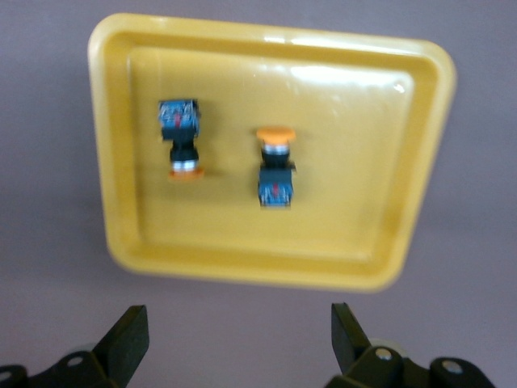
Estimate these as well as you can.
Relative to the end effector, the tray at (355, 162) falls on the right.
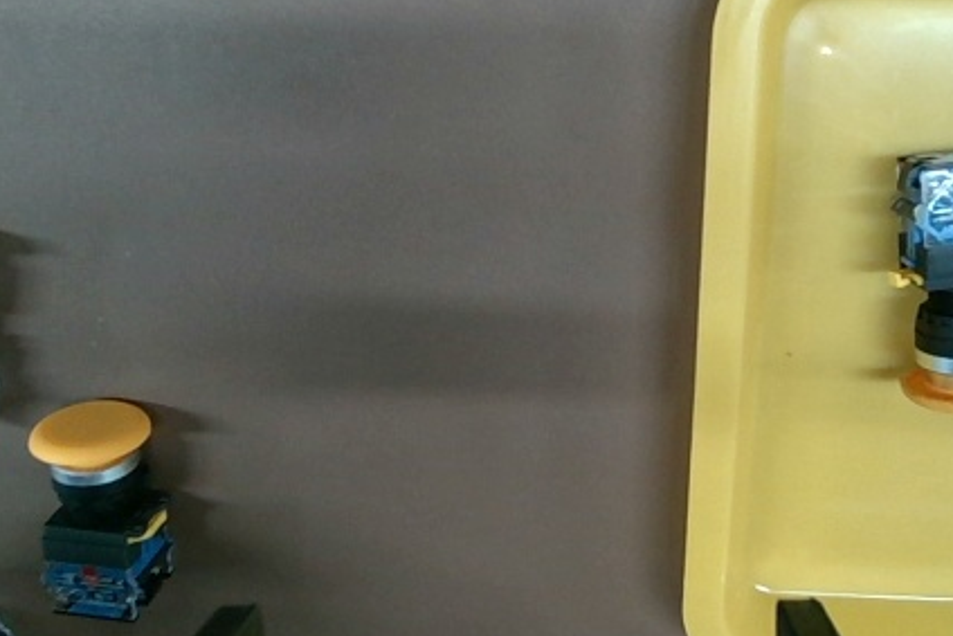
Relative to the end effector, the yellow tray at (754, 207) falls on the right.
